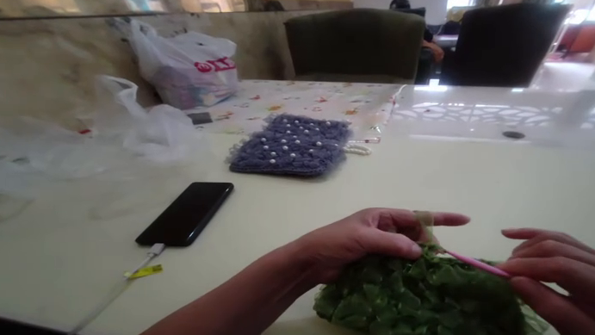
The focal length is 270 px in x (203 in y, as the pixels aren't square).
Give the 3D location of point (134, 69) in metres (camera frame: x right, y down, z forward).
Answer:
(-0.472, -0.377, 1.007)

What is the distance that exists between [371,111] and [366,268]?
756 mm

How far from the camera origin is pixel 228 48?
3.548 ft

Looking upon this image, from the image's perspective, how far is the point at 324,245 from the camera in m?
0.197

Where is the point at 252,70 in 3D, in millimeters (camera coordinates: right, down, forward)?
(-212, -657, 1612)

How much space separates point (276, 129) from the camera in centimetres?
68.2

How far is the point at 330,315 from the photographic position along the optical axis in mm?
198

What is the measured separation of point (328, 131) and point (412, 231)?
468 mm

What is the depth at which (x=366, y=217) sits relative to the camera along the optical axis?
0.714ft

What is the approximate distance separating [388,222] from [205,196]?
35.2 centimetres

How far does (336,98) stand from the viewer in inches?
39.55

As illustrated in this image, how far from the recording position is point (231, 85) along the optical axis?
1.106 m

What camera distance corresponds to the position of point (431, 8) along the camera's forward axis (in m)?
2.762

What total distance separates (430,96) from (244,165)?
6.027 meters

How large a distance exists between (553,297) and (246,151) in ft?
1.813

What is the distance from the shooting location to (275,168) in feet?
1.763

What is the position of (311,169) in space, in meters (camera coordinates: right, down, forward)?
(0.027, 0.005, 0.509)
